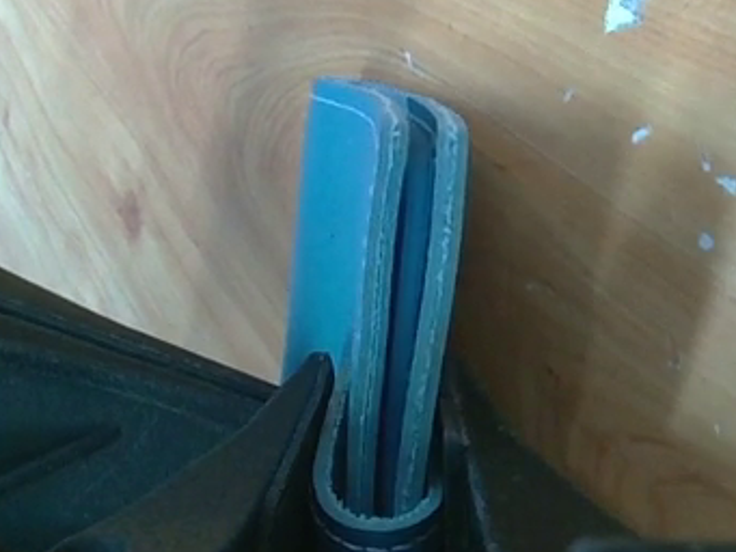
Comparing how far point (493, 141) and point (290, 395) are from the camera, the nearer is point (290, 395).
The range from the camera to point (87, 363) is 6.0 inches.
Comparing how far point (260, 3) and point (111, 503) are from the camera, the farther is point (260, 3).
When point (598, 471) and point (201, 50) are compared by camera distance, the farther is point (201, 50).
